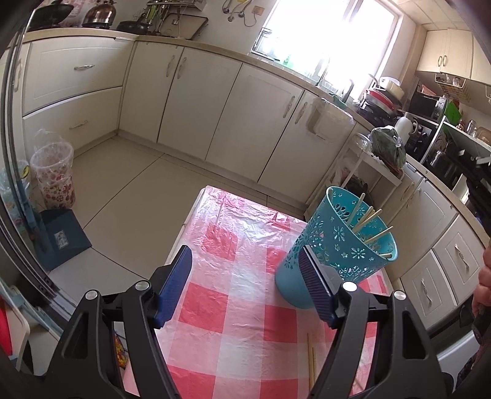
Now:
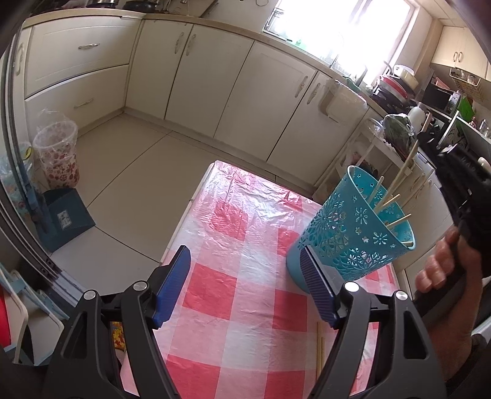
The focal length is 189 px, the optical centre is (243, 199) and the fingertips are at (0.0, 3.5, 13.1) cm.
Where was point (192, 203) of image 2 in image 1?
[184, 227]
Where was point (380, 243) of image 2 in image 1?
[359, 257]
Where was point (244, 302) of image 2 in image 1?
[236, 317]
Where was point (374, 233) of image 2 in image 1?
[352, 248]
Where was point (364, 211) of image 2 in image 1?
[341, 230]
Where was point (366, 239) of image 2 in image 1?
[345, 255]
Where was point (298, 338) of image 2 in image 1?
[288, 349]
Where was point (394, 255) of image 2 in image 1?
[375, 267]
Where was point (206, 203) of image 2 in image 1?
[197, 227]
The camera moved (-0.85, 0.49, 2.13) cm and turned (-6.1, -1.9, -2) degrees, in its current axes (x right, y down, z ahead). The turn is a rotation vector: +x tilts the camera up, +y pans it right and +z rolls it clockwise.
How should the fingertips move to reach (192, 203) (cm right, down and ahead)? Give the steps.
Match in image 1: (184, 227)
Lens distortion: small
Without the rotation = (184, 227) rotated by (6.1, 1.9, 2) degrees = (191, 205)
Parallax in y = 205 - 203 = 2 px, too small to triangulate
Estimated depth ~ 26.0 cm
Right of the camera ~ -7.3 cm
Down from the camera ~ 0.6 cm
Offset = (right, down, depth) - fingertips = (-7.3, 0.6, 26.0) - (0.0, 3.5, 13.1) = (-7.3, -2.9, 12.9) cm
Between the fingers? no
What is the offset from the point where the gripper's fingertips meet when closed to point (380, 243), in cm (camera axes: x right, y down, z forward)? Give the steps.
Match in image 1: (359, 257)
Lens distortion: too large to triangulate
Estimated depth ~ 14.5 cm
Right of the camera ~ 13.3 cm
Down from the camera ~ 4.3 cm
Offset = (right, down, depth) - fingertips = (13.3, 4.3, 14.5) - (0.0, 3.5, 13.1) = (13.3, 0.8, 1.4) cm
Between the fingers? no
